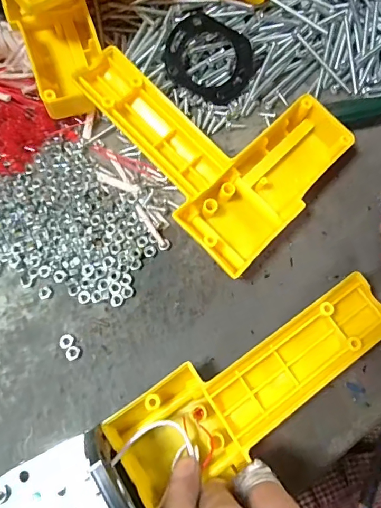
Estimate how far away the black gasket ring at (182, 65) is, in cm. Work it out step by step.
Opposite edges: (168, 36), (249, 82)
Physical span ≈ 6.3 cm
Apparent span = √((249 - 168)² + (82 - 36)²) = 93 px
Focal length ≈ 420 px
Distance from the camera = focal length · physical span / apparent span = 420 · 6.3 / 93 = 28.5 cm
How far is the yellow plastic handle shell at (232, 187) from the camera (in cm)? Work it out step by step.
Opposite edges: (108, 46), (287, 226)
Physical span ≈ 15.3 cm
Apparent span = √((287 - 108)² + (226 - 46)²) = 254 px
Distance from the camera = focal length · physical span / apparent span = 420 · 15.3 / 254 = 25.3 cm
